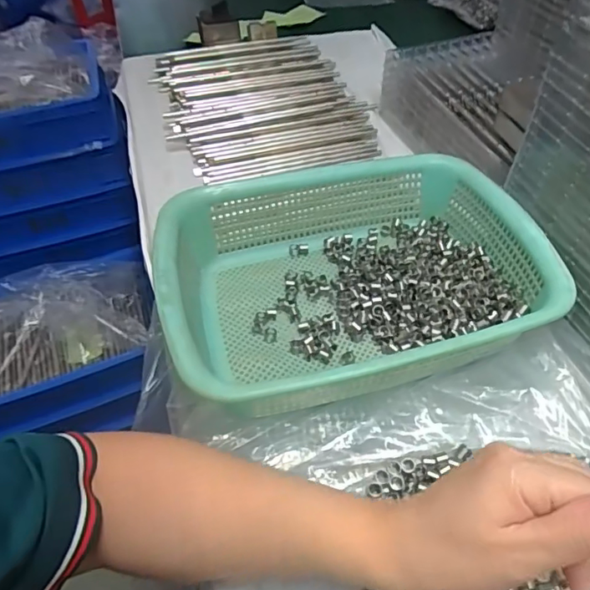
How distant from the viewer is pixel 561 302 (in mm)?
341

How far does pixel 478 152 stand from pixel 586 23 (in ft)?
0.590

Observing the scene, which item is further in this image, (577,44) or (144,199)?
(144,199)

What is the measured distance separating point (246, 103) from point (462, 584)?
0.586 meters

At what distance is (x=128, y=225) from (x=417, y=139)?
0.798 metres

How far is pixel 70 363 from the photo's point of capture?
98.1 centimetres

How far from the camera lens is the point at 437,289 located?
41.2cm

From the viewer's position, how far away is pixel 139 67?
76.6cm

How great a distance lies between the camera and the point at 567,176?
0.352 meters

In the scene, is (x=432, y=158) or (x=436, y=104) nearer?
(x=432, y=158)

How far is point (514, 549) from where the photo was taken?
0.206 meters

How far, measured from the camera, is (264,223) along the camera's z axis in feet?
1.553

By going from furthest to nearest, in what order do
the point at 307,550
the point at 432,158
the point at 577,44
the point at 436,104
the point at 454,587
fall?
1. the point at 436,104
2. the point at 432,158
3. the point at 577,44
4. the point at 307,550
5. the point at 454,587

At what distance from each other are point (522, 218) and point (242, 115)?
1.222 feet

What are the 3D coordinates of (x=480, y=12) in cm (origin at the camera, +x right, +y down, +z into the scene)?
(31.8, -48.6, 80.4)

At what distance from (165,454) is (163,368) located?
10.7 cm

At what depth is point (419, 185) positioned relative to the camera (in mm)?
480

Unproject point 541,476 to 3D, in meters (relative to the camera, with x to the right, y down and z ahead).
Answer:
(0.110, 0.081, 0.214)

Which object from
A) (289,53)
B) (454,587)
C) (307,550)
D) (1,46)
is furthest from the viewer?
(1,46)

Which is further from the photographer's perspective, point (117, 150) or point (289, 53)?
point (117, 150)

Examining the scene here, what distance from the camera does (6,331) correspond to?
1.011 m

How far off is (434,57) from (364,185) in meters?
0.269

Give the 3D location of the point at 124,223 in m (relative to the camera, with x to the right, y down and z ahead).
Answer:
(-0.387, -0.166, 1.185)
